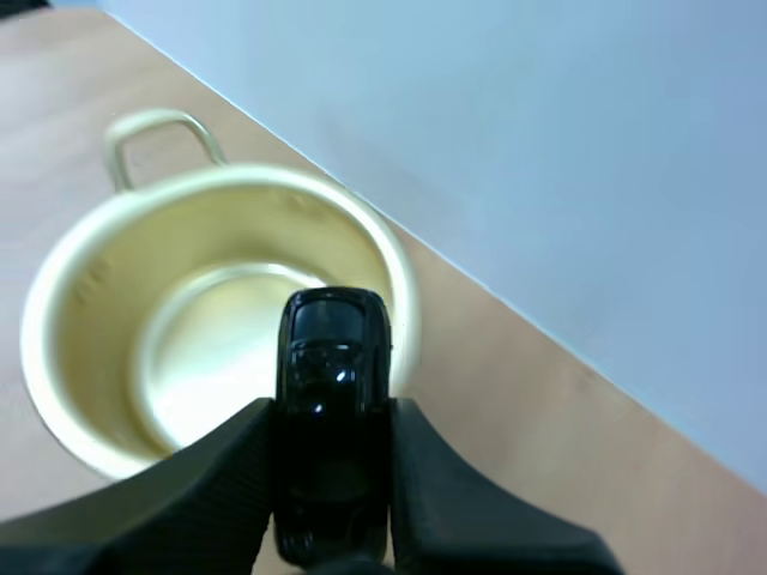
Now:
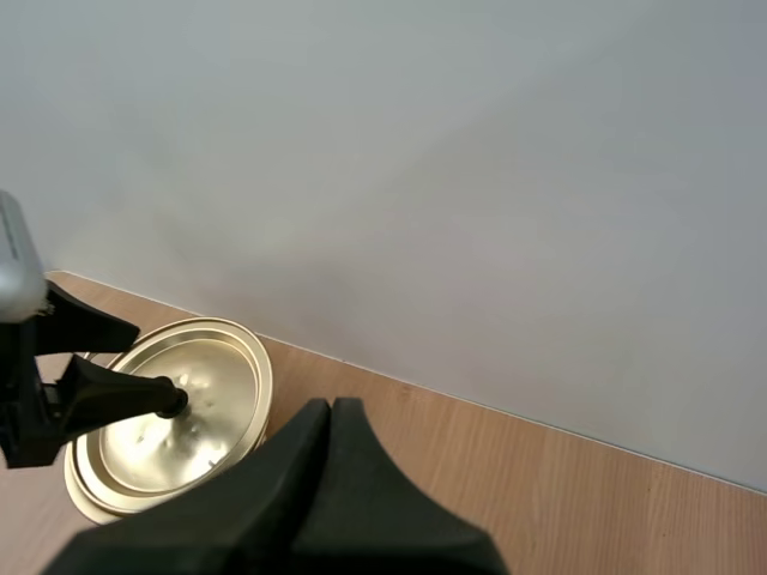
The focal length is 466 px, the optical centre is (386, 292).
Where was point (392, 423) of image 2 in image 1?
[558, 422]
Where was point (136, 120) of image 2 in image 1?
out of view
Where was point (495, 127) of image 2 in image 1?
out of view
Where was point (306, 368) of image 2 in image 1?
[435, 282]
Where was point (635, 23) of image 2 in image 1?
out of view
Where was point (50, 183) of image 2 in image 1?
out of view
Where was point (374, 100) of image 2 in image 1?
out of view
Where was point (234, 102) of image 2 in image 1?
out of view
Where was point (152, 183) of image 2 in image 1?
out of view
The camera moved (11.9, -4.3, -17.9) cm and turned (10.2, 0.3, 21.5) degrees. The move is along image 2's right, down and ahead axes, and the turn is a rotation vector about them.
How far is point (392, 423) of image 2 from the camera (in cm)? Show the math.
In image 1: (558, 422)
Lens distortion: small
Corrected for the turn = (558, 422) rotated by (-10.2, -0.3, -21.5) degrees = (618, 437)
Parallax in x = 618 - 392 = 226 px
Pixels from centre = 618 - 386 = 232 px
Depth = (focal length · move right - pixels from centre · move ahead) / parallax = (466 · 11.9 - 232 · (-17.9)) / 226 = (5545.4 - (-4152.8)) / 226 = 9698.2 / 226 = 42.9 cm
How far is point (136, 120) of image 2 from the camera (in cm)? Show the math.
In image 1: out of view, so can't triangulate
Depth ≈ 32.8 cm
